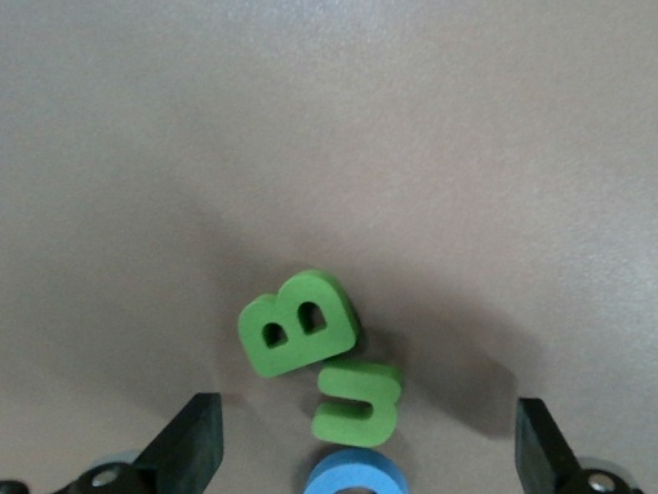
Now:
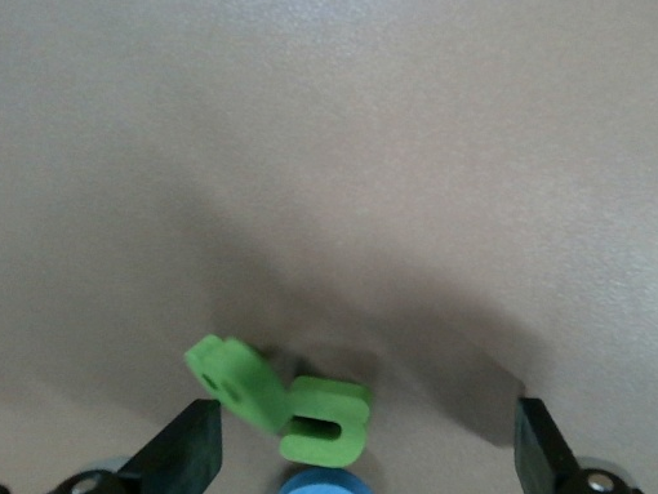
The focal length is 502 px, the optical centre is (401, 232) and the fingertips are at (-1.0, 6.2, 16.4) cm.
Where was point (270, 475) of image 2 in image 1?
[301, 456]
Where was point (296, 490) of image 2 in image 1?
[328, 470]
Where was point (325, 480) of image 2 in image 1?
[357, 460]
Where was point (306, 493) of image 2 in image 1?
[338, 473]
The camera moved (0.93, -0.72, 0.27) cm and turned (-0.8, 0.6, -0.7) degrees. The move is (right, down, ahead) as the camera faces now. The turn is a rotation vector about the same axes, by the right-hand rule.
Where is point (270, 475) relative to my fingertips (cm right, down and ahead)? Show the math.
Same point in image 1: (301, 456)
Lens distortion: small
Corrected for the turn = (301, 456) rotated by (0.8, -0.6, 0.7) degrees = (293, 447)
Shift in y = 447 − 475 = -28 px
Pixels from centre = 447 − 232 = 215 px
Depth = (focal length × move down − pixels from centre × move ahead) ÷ shift = (502 × (-0.72) − 215 × 0.27) ÷ (-28) = (-361.44 − 58.05) ÷ (-28) = -419.49 ÷ (-28) = 15.0 cm
Right of the camera = (x − centre x) × depth ÷ focal length = (270 − 401) × 15.0 ÷ 502 = -3.9 cm
Down from the camera = (y − centre y) × depth ÷ focal length = (475 − 232) × 15.0 ÷ 502 = 7.3 cm
From the fingertips = (right, down, depth) − fingertips = (-3.9, 7.3, 15.0) − (-1.0, 6.2, 16.4) = (-2.9, 1.1, -1.4) cm
If I closed now, would that point be between the fingertips? maybe
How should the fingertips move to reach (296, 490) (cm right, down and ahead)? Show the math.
Same point in image 1: (328, 470)
Lens distortion: small
Corrected for the turn = (328, 470) rotated by (0.8, -0.6, 0.7) degrees = (320, 461)
Shift in y = 461 − 490 = -29 px
Pixels from centre = 461 − 232 = 229 px
Depth = (focal length × move down − pixels from centre × move ahead) ÷ shift = (502 × (-0.72) − 229 × 0.27) ÷ (-29) = (-361.44 − 61.83) ÷ (-29) = -423.27 ÷ (-29) = 14.6 cm
Right of the camera = (x − centre x) × depth ÷ focal length = (296 − 401) × 14.6 ÷ 502 = -3.1 cm
Down from the camera = (y − centre y) × depth ÷ focal length = (490 − 232) × 14.6 ÷ 502 = 7.5 cm
From the fingertips = (right, down, depth) − fingertips = (-3.1, 7.5, 14.6) − (-1.0, 6.2, 16.4) = (-2.1, 1.3, -1.8) cm
If I closed now, would that point be between the fingertips? maybe
